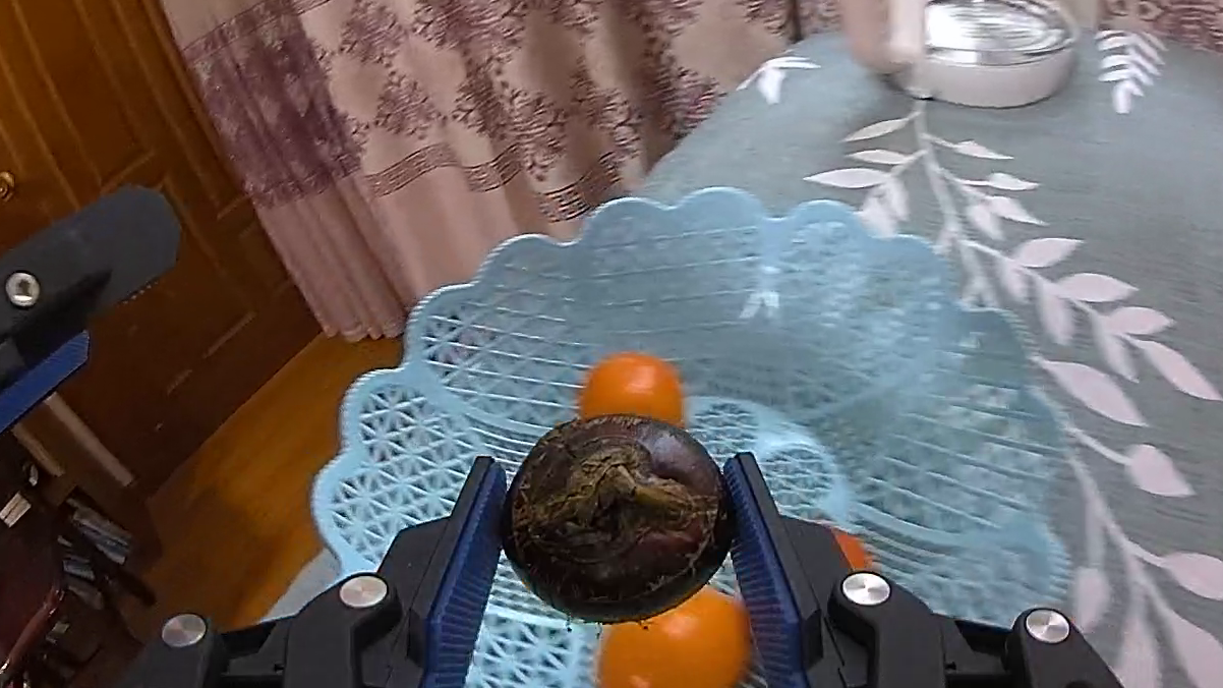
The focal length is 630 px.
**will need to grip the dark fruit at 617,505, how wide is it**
Approximately 1.6 inches

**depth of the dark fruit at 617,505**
Approximately 3.9 inches

